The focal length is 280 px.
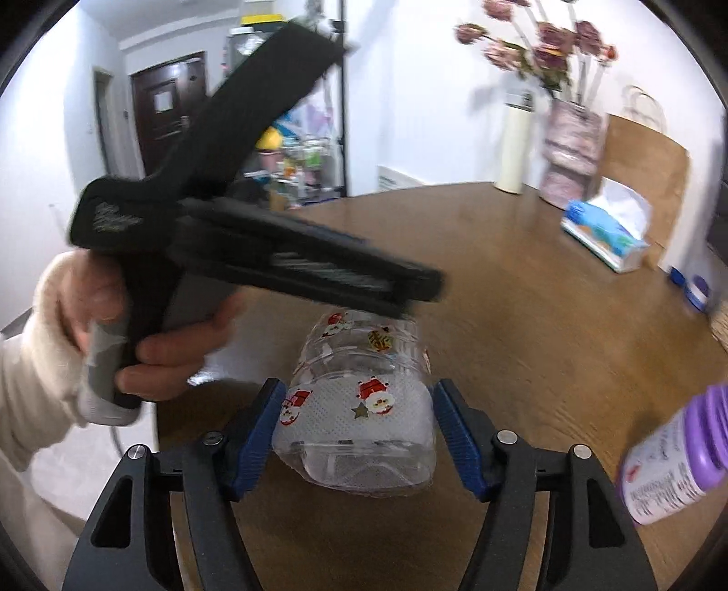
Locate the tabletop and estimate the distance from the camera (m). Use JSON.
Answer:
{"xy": [523, 318], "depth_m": 0.211}

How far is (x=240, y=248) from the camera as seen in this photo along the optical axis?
0.237 feet

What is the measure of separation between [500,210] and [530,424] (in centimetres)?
37.5

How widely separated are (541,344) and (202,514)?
233 millimetres

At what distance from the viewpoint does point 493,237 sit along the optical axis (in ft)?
1.065

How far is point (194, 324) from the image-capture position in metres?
0.115

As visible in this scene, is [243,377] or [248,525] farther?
[243,377]

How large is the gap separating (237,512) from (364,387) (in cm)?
9.9

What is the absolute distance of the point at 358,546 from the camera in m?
0.096

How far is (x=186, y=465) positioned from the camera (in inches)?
2.27

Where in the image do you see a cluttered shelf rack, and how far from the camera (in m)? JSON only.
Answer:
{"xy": [296, 163], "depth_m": 1.576}

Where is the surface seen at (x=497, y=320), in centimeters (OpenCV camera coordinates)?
(11.2, 0.9, 21.0)

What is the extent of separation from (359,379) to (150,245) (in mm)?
87

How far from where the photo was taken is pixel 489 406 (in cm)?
15.3

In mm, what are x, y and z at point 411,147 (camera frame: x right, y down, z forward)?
(200, -635, 954)

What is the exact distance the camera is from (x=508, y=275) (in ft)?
0.851

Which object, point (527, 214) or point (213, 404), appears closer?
point (213, 404)

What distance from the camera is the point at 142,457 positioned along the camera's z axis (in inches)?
2.24

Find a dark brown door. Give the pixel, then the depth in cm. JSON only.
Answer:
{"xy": [166, 109], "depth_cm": 213.5}

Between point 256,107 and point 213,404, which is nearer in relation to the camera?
point 256,107
